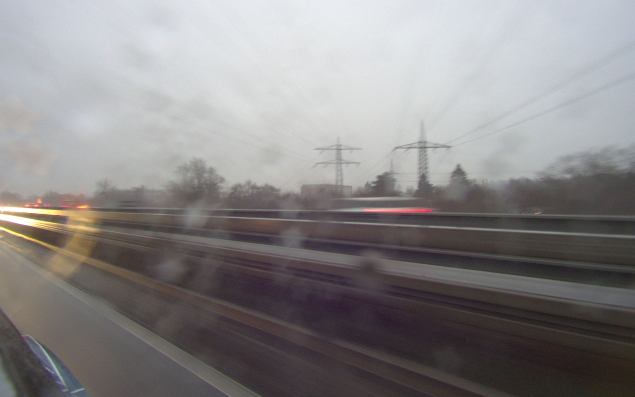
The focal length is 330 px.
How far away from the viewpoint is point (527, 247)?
245cm

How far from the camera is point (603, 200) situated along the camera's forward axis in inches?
123

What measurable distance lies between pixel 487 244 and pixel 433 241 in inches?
17.0

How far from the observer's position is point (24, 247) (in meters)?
11.2

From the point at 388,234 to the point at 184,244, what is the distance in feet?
29.1

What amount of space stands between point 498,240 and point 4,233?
74.9 ft

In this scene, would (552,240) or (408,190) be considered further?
(408,190)

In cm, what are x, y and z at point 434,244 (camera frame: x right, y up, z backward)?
(108, -41, -294)

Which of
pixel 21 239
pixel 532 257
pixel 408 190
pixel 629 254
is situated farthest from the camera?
pixel 21 239

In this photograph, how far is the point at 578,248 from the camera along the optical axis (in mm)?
2233

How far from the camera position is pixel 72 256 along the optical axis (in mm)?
9132

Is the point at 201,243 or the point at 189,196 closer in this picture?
the point at 201,243

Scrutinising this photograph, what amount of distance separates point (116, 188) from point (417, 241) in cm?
7321

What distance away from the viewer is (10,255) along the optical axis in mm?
9788

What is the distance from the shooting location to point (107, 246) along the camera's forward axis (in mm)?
9356

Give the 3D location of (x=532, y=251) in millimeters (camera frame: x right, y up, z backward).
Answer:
(1622, -389, -2434)

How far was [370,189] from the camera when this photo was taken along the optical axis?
16.3 feet

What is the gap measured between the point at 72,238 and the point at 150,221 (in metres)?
6.76

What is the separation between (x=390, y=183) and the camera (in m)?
4.45

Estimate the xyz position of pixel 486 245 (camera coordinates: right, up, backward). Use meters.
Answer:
(1.37, -0.37, -2.59)

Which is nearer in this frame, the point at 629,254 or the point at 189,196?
the point at 629,254

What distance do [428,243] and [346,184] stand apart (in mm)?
1949

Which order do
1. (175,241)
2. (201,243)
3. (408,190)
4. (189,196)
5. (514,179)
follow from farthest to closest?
1. (189,196)
2. (175,241)
3. (201,243)
4. (408,190)
5. (514,179)
